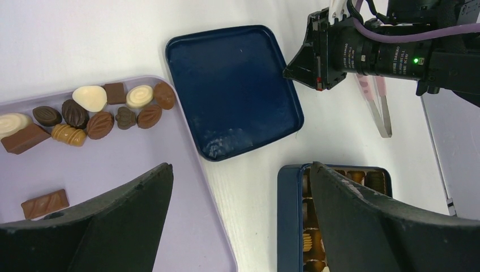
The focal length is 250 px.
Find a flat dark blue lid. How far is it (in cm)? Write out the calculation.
Location: (231, 90)
Edges: (214, 30), (256, 148)
Apparent size = √((256 - 214)² + (148 - 30)²) = 125 px
Physical size ≈ 19.3 cm
Distance from the camera = focal length · physical size / apparent size = 250 · 19.3 / 125 = 38.6 cm
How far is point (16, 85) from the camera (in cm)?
27.0
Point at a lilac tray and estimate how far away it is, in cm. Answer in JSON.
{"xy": [175, 209], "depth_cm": 31.6}
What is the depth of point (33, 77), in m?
0.277
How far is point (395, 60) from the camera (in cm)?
25.7
